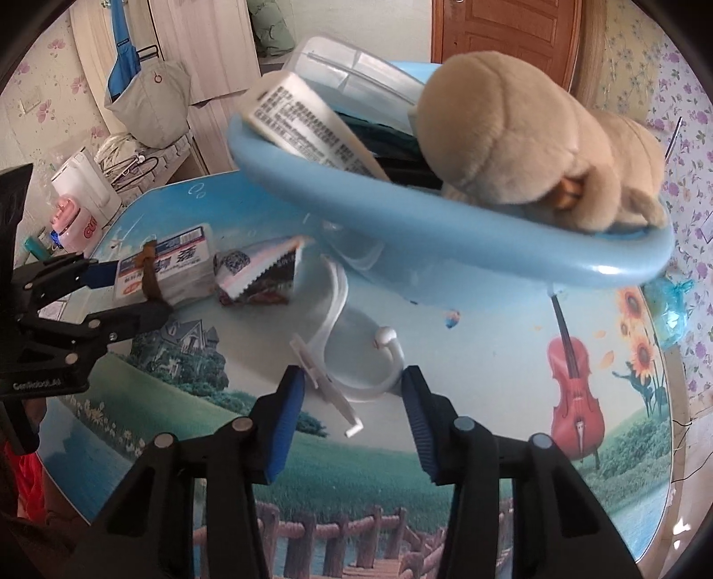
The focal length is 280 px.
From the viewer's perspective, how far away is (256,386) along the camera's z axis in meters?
0.128

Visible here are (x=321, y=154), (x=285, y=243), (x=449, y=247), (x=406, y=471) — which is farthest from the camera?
(x=285, y=243)

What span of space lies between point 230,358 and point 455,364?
119mm

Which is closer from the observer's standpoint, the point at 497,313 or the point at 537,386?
the point at 537,386

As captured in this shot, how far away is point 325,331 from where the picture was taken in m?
0.142

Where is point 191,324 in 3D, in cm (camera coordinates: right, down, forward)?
(-10.1, 1.5, 15.0)

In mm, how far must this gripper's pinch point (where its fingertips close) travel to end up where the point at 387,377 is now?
15

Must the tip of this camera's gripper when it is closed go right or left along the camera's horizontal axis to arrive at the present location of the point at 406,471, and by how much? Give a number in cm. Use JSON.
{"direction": "right", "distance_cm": 2.2}

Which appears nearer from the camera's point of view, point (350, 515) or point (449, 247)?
point (449, 247)

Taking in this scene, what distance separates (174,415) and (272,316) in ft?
0.275

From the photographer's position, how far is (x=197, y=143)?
764 mm

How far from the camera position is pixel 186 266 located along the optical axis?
0.436ft

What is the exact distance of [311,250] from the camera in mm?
175

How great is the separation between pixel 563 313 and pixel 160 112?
1.003m

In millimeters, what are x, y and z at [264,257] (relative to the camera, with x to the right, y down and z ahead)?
(-40, -19, 118)

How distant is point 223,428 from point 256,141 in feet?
0.299

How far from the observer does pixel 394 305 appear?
14.9 centimetres

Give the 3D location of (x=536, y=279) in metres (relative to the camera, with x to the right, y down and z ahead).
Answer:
(0.039, -0.004, 0.049)

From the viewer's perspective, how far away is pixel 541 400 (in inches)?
4.40

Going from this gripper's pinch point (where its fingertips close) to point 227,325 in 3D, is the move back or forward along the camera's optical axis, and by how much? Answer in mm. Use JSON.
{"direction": "forward", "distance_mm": 19}

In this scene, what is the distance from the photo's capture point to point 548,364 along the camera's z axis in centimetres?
12.1

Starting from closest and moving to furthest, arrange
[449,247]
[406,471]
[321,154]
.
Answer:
[449,247] → [321,154] → [406,471]

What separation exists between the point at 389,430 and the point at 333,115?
0.127 m

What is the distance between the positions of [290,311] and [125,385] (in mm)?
129

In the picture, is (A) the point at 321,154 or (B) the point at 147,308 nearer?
(A) the point at 321,154

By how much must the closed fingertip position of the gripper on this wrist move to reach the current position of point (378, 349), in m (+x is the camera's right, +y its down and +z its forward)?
(0.011, -0.012, 0.006)

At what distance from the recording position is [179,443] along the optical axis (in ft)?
0.215
